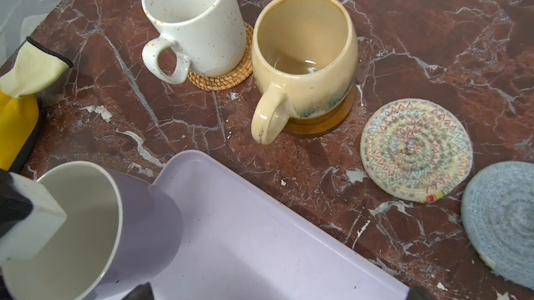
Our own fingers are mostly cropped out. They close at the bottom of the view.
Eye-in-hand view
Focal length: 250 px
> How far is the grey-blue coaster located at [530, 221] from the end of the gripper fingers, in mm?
267 millimeters
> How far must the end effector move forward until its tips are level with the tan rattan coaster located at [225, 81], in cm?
26.6 centimeters
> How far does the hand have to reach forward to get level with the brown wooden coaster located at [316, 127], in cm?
20.2 centimeters
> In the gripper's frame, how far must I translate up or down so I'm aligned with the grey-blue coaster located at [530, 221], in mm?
down: 67 millimeters
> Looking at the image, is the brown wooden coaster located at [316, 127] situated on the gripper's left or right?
right
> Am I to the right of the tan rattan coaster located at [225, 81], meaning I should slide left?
yes
